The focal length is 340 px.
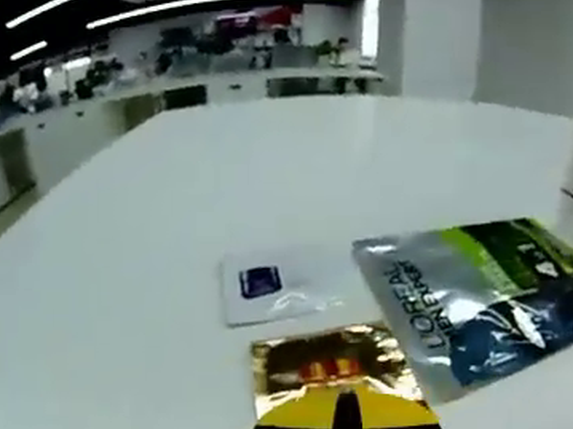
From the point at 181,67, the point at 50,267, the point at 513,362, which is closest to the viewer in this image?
the point at 513,362

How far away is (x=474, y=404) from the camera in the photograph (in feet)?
0.335

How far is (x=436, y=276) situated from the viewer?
17.3cm

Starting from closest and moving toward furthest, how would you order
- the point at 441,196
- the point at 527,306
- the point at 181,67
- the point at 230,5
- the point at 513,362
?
1. the point at 513,362
2. the point at 527,306
3. the point at 441,196
4. the point at 181,67
5. the point at 230,5

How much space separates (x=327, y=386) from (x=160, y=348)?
3.16 inches

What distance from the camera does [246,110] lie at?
0.726m

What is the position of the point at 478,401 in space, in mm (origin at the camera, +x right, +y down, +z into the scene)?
(73, 74, 103)

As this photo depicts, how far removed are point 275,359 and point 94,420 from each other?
87mm

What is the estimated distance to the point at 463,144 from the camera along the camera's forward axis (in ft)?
1.427

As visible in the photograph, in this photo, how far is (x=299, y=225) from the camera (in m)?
0.242

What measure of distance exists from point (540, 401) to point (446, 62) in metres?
2.871

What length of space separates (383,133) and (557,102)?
111.72 inches

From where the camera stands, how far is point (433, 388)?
0.371 ft

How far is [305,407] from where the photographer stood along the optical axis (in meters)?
0.088

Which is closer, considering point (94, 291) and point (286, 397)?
point (286, 397)

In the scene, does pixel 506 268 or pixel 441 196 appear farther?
pixel 441 196

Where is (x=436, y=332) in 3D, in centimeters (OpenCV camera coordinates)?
(6.8, 5.5, 13.9)

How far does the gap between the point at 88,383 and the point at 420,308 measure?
16.6 centimetres

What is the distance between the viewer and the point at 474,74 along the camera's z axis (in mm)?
2387

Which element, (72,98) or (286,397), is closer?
(286,397)

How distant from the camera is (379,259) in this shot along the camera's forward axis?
19.5 centimetres

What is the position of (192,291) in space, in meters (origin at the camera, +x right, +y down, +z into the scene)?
(-0.054, 0.042, 0.182)

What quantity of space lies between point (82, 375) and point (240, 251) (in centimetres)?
12.5
